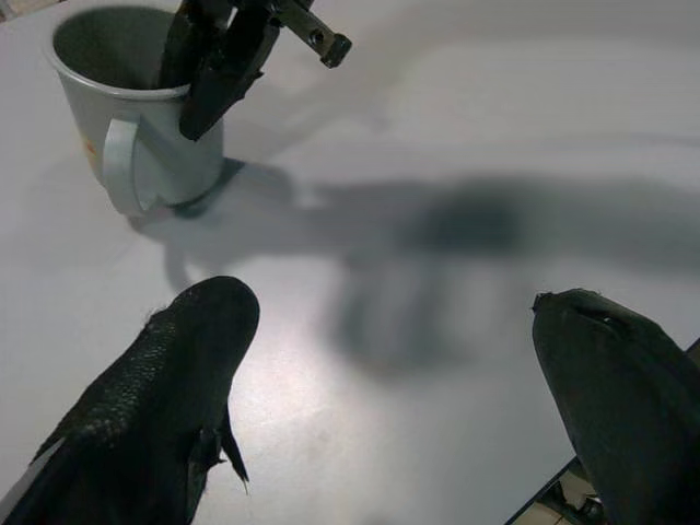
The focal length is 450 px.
I want to know how far pixel 90,77 is from the camera. Measure in cm. Answer in JSON.
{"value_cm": 23.2}
I want to know how far pixel 326,109 is from the camera. Measure in cm. Answer in JSON.
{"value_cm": 33.6}
I want to know how far pixel 290,194 is from the camera. Measure in cm. Answer in JSON.
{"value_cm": 28.9}
I want to know how far pixel 602,439 is from the camera. Measure in cm. Answer in JSON.
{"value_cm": 7.3}
I want to know how far pixel 343,98 is from the camera. Measure in cm. Answer in JSON.
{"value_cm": 34.4}
I want to know how far pixel 598,142 is from the camera. Measure in cm. Answer in JSON.
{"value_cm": 33.5}
Let me know the depth of pixel 315,363. Measure in cm. Answer in JSON.
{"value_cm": 23.4}
